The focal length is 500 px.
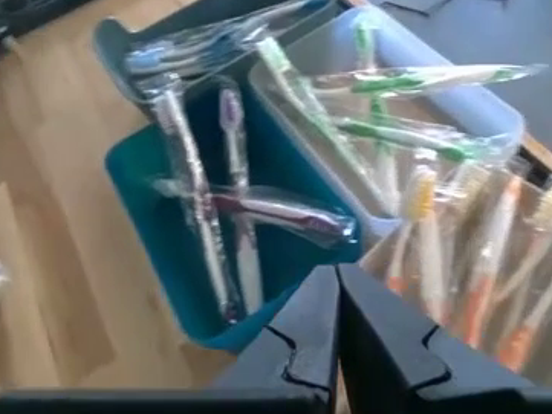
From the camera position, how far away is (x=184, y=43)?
0.470 metres

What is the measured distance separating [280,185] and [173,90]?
110 mm

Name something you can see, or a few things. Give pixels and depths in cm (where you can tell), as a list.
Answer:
- clear bin (413, 110)
- teal bin (193, 254): 38.7 cm

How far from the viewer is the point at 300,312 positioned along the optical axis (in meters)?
0.079

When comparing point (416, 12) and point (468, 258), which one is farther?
point (416, 12)

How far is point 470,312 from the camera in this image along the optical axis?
25.7cm

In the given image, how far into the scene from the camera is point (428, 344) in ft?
0.225

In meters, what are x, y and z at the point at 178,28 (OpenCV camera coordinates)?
(-0.095, -0.175, 0.483)

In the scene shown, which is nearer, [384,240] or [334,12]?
[384,240]

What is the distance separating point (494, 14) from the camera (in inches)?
64.86

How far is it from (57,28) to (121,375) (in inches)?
17.58

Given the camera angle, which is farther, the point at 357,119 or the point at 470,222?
the point at 357,119

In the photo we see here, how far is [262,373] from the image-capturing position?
0.200 ft

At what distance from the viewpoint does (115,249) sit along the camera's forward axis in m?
0.415

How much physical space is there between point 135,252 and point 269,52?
19.3 cm

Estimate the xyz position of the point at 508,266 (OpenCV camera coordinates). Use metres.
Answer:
(0.125, 0.032, 0.261)

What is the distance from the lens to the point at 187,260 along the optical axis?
385 mm

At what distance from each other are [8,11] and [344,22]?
0.452 m
